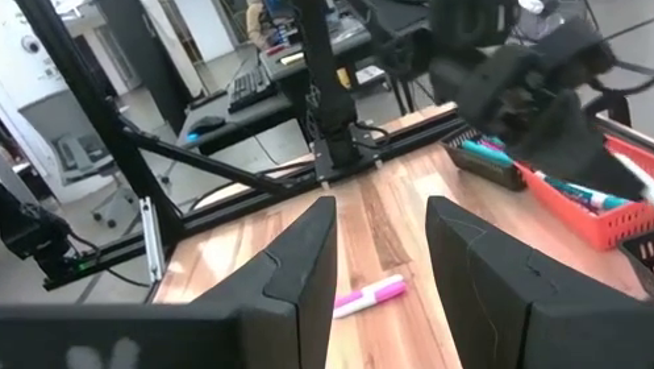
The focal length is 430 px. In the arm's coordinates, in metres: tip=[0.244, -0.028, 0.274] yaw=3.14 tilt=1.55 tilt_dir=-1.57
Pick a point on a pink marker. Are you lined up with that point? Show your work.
Pink marker: pixel (387, 287)
Going straight down, the gripper lands: below the image
Offset right in the image ≈ -0.046 m
Offset up in the image ≈ 0.302 m
Image right, in the arm's axes = (cos(yaw), sin(yaw)) = (cos(3.14), sin(3.14)) = (-1.000, 0.002)
Image up, in the arm's axes = (-sin(yaw), cos(yaw)) = (-0.002, -1.000)
Move = offset right × image right + offset up × image up = -0.046 × (-1.000, 0.002) + 0.302 × (-0.002, -1.000) = (0.045, -0.302) m
Goal = tip + move = (0.244, -0.028) + (0.045, -0.302) = (0.289, -0.330) m
Distance to move = √(0.045² + (-0.302)²) = 0.305 m
Lined up (within 0.02 m)? 0.305 ≥ 0.02, so no
